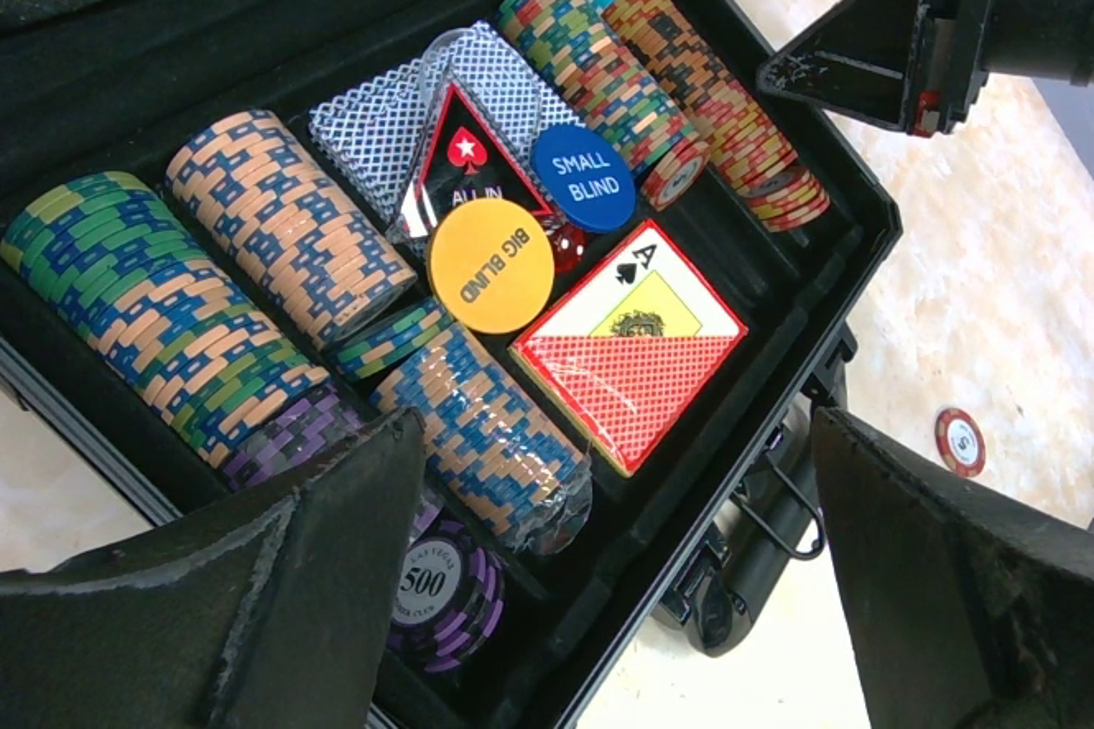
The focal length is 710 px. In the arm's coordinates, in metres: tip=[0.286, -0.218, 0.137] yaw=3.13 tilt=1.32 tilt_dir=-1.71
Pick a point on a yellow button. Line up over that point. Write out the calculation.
Yellow button: at (491, 250)
Spot straight below the gripper: (495, 496)
Gap right in the image ≈ -0.008 m
Gap up in the image ≈ 0.085 m
Image right, in the arm's axes = (cos(yaw), sin(yaw)) = (cos(3.13), sin(3.13)) = (-1.000, 0.012)
Image up, in the arm's axes = (-sin(yaw), cos(yaw)) = (-0.012, -1.000)
Move = gap right · image right + gap up · image up = -0.008 · (-1.000, 0.012) + 0.085 · (-0.012, -1.000) = (0.007, -0.085) m
New position = tip + move = (0.286, -0.218) + (0.007, -0.085) = (0.293, -0.303) m
Distance to move = √(0.007² + (-0.085)²) = 0.085 m
Lined up before the move (within 0.02 m)? 0.085 ≥ 0.02, so no
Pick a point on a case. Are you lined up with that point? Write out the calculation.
Case: at (64, 99)
Spot straight below the gripper: (495, 496)
Gap right in the image ≈ -0.129 m
Gap up in the image ≈ 0.086 m
Image right, in the arm's axes = (cos(yaw), sin(yaw)) = (cos(3.13), sin(3.13)) = (-1.000, 0.012)
Image up, in the arm's axes = (-sin(yaw), cos(yaw)) = (-0.012, -1.000)
Move = gap right · image right + gap up · image up = -0.129 · (-1.000, 0.012) + 0.086 · (-0.012, -1.000) = (0.128, -0.088) m
New position = tip + move = (0.286, -0.218) + (0.128, -0.088) = (0.414, -0.306) m
Distance to move = √(0.128² + (-0.088)²) = 0.155 m
Lined up (within 0.02 m)? 0.155 ≥ 0.02, so no
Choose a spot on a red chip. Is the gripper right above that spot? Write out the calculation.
Red chip: at (956, 428)
Spot straight below the gripper: (495, 496)
Gap right in the image ≈ 0.287 m
Gap up in the image ≈ 0.075 m
Image right, in the arm's axes = (cos(yaw), sin(yaw)) = (cos(3.13), sin(3.13)) = (-1.000, 0.012)
Image up, in the arm's axes = (-sin(yaw), cos(yaw)) = (-0.012, -1.000)
Move = gap right · image right + gap up · image up = 0.287 · (-1.000, 0.012) + 0.075 · (-0.012, -1.000) = (-0.288, -0.072) m
New position = tip + move = (0.286, -0.218) + (-0.288, -0.072) = (-0.002, -0.290) m
Distance to move = √((-0.288)² + (-0.072)²) = 0.297 m
Lined up (within 0.02 m)? 0.297 ≥ 0.02, so no
